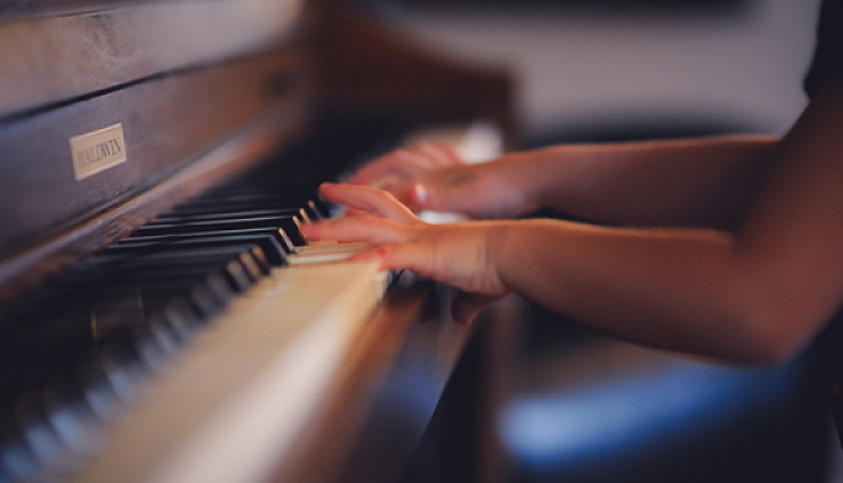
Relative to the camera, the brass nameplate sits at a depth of 518 millimetres.
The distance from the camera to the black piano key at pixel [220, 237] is 504 millimetres.
